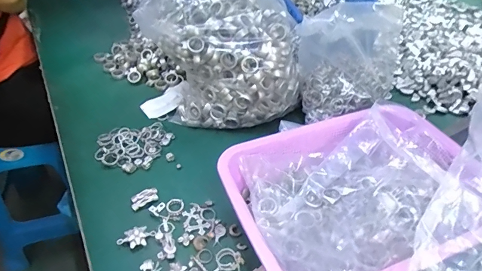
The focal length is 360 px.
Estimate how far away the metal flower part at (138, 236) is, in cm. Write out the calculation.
Edge pixels: (116, 242), (155, 232)
Real size: about 5.0 cm
Size in the image = sqrt((155 - 116)^2 + (242 - 232)^2) = 40 px
Depth = focal length * real size / size in the image = 360 * 5.0 / 40 = 45.0 cm
